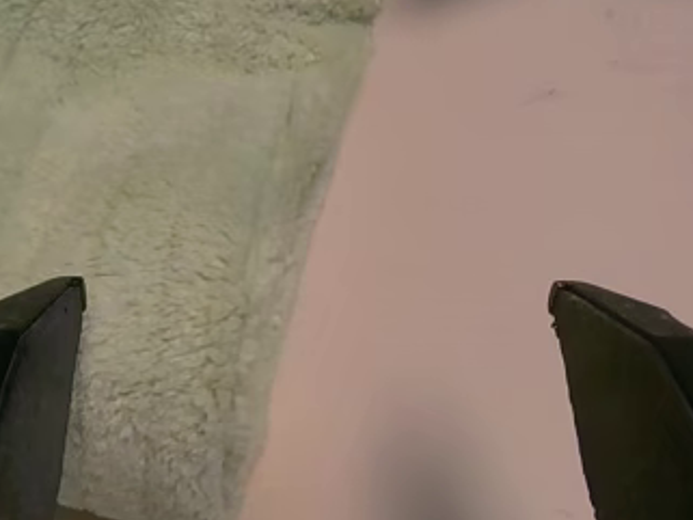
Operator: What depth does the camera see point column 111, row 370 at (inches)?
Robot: 5.8 inches.
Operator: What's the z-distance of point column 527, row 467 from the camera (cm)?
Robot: 17.0 centimetres.
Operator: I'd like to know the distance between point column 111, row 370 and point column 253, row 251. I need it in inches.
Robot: 1.4 inches.
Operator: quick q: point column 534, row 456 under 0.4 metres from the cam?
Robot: Yes.
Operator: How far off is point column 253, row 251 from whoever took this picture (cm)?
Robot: 16.2 centimetres.
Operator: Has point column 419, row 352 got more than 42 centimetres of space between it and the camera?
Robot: No.
